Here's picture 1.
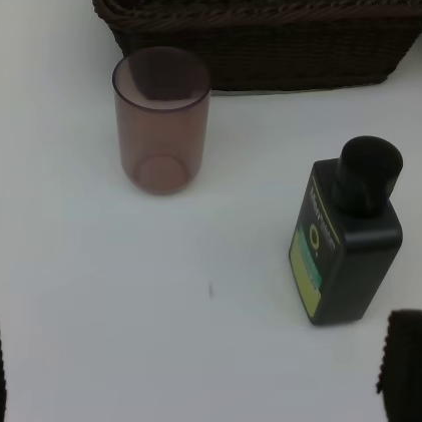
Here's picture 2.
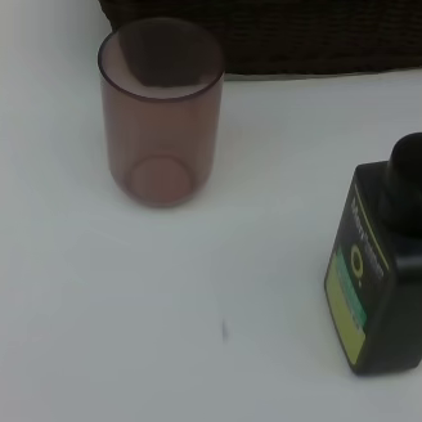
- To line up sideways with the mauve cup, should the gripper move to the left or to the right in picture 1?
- Left
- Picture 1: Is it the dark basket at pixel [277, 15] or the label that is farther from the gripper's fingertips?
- The dark basket
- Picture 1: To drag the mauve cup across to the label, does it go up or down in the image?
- Down
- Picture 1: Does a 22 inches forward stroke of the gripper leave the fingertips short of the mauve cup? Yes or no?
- No
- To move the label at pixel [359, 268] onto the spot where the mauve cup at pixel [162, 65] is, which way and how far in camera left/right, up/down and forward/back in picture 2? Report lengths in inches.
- 3.7 inches left, 4.3 inches up, 2.6 inches forward
